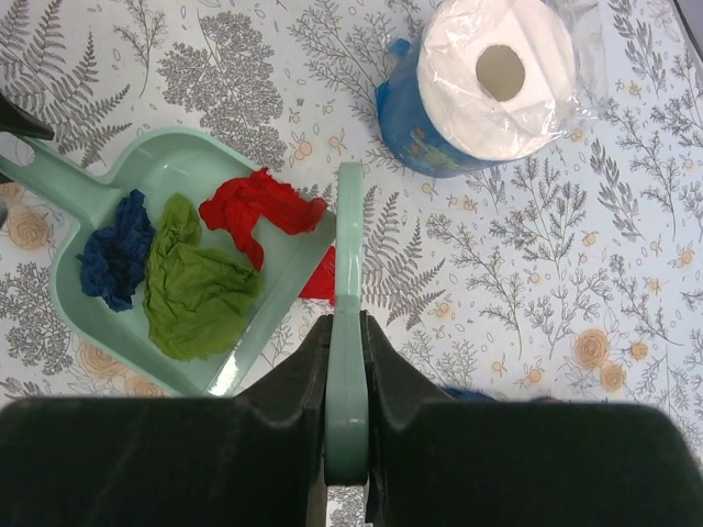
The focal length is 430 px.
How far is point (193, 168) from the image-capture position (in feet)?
0.887

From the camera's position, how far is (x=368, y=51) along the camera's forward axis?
354 mm

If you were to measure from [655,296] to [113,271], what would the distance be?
0.482m

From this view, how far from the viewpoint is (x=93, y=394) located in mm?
333

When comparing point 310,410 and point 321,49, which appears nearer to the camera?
point 310,410

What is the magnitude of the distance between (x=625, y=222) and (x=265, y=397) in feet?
1.464

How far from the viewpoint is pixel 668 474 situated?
0.031 m

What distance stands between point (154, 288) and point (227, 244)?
48 millimetres

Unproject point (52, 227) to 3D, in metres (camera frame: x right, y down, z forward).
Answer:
(-0.223, -0.030, 0.317)

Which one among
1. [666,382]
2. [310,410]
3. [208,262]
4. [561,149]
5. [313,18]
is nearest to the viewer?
[310,410]

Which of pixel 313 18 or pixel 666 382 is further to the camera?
pixel 666 382

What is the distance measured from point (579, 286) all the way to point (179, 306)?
1.174 ft

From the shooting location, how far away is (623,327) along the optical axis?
0.426 m

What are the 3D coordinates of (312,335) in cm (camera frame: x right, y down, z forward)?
(-1.1, 1.9, 12.3)

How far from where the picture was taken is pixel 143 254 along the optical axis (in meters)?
0.256

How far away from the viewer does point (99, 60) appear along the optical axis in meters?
0.315

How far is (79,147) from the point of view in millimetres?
317

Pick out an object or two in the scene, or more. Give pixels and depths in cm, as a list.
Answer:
- brush (349, 253): 15.4 cm
- blue-wrapped tissue roll (494, 82): 27.0 cm
- pale green dustpan (144, 154): 25.1 cm
- dark blue scrap (115, 253): 25.3 cm
- green scrap (199, 286): 25.1 cm
- red scrap (258, 210): 25.4 cm
